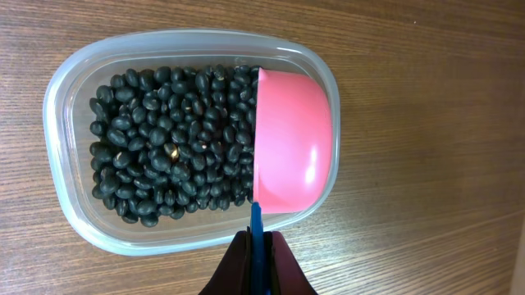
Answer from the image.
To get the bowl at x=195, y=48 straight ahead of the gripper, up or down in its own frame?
Up

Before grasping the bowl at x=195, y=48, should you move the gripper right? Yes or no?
No

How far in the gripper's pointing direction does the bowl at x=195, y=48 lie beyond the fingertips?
0.072 metres

